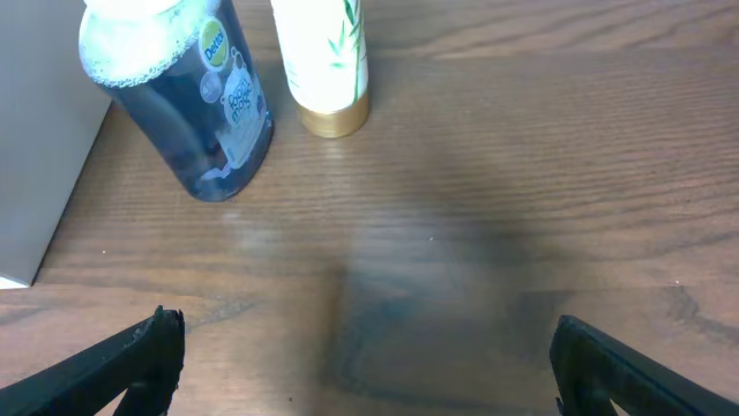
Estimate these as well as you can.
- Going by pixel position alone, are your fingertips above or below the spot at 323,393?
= above
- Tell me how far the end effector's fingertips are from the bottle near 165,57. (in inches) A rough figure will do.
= 5
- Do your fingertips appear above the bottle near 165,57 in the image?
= no
